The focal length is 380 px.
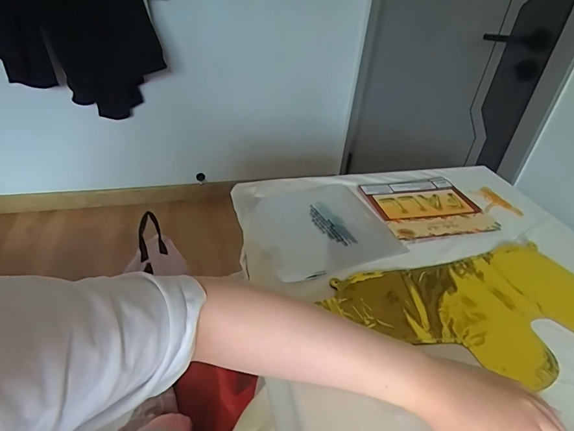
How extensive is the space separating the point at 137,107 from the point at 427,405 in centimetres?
175.5

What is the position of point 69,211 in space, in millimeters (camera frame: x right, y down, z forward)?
(-1085, -18, 1883)

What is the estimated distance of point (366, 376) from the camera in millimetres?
343

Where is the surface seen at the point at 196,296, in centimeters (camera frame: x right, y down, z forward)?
(-8.3, 7.4, 34.5)

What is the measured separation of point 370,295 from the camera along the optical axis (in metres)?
0.486

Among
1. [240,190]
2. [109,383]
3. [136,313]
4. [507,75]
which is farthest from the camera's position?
[507,75]

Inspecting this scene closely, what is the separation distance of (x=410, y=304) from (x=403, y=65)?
1433 millimetres

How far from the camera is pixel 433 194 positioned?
72.1 centimetres

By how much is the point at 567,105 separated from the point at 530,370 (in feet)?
2.370

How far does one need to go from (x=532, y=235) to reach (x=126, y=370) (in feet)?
2.161

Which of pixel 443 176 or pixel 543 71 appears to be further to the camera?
pixel 543 71

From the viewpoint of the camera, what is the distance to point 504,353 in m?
0.434

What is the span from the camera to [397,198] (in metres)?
0.694

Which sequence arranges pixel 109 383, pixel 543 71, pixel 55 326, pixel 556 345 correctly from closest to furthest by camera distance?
pixel 55 326, pixel 109 383, pixel 556 345, pixel 543 71

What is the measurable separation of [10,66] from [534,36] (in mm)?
1611

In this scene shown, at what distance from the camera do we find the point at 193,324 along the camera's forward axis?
0.333m

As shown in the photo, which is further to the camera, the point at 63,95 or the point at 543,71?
the point at 63,95

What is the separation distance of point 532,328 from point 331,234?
11.43 inches

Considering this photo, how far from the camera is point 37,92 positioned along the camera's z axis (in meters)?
1.488

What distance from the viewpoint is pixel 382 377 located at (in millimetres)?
340

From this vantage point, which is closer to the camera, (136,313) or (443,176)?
(136,313)

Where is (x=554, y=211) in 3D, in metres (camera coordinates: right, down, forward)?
(0.634, -0.010, 0.893)

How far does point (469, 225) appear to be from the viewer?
64.5cm
